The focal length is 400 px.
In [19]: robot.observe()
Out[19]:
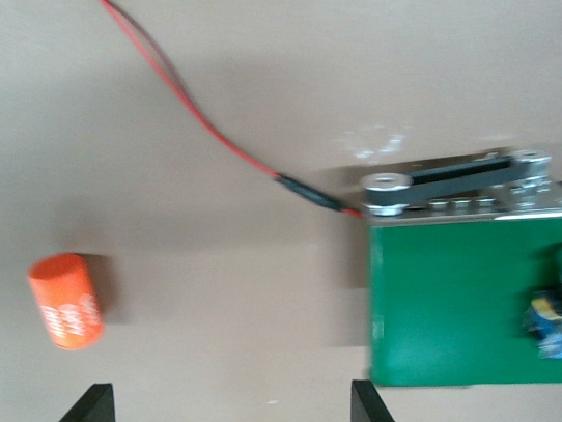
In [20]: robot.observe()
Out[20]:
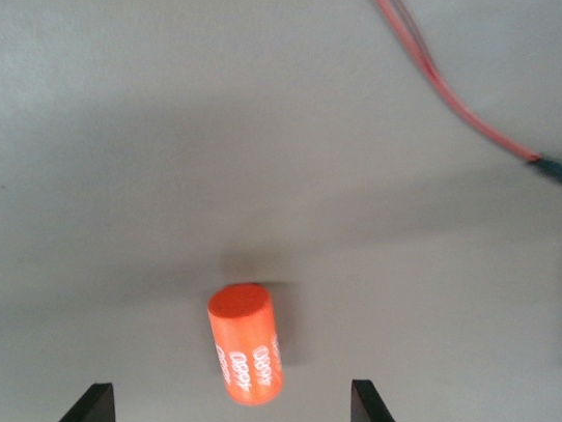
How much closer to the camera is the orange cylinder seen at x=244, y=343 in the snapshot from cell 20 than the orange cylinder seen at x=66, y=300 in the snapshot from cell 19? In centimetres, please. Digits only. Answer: 8
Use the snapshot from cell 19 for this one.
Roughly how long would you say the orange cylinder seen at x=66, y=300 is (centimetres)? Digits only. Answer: 9
